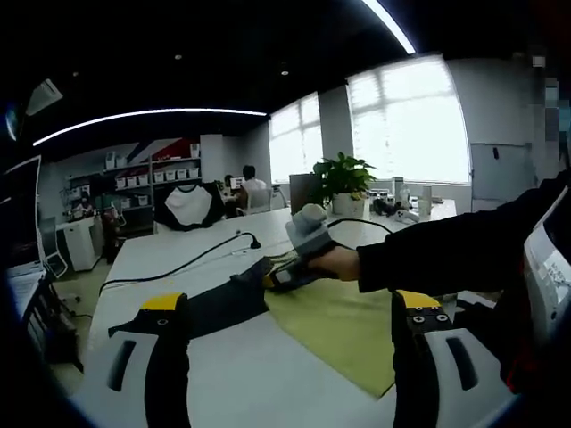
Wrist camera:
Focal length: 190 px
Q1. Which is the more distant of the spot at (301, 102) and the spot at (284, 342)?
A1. The spot at (301, 102).

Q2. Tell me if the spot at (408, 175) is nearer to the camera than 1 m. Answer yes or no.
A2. No.

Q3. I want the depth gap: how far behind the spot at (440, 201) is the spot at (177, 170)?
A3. Roughly 2.93 m.

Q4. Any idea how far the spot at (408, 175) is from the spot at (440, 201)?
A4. Roughly 1.01 m.

